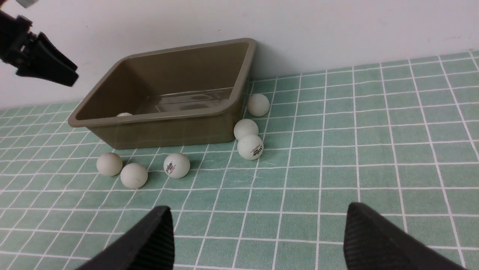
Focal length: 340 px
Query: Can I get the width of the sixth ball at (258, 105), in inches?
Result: About 1.6 in.
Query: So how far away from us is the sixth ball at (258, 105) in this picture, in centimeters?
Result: Its depth is about 58.6 cm.
